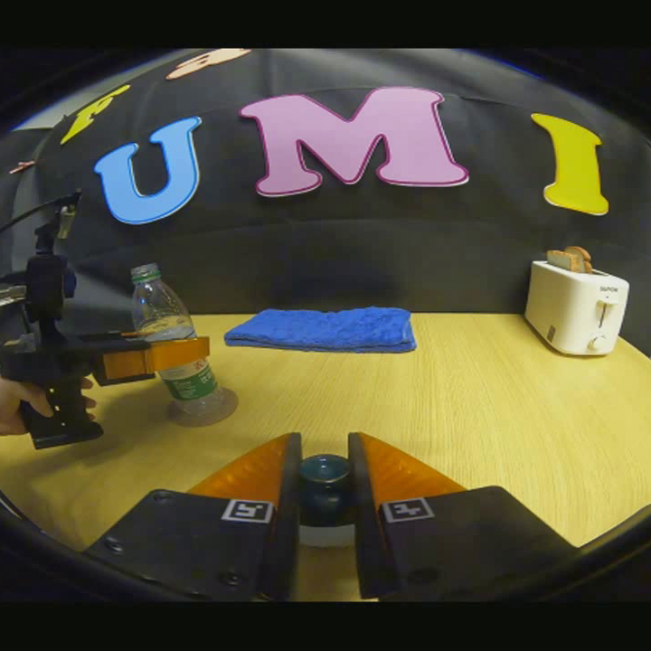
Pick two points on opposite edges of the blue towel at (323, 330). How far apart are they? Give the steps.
Physical size ≈ 33.3 cm
Edge pixels: (232, 330), (411, 330)
Size in the image = 411 - 232 = 179 px
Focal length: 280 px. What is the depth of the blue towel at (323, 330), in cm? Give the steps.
Depth = focal length × physical size / size in the image = 280 × 33.3 / 179 = 52.1 cm
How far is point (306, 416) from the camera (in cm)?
30.6
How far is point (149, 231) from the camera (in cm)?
49.4
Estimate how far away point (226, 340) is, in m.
0.50
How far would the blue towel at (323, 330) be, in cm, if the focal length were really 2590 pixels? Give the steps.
Depth = focal length × physical size / size in the image = 2590 × 33.3 / 179 = 481.8 cm
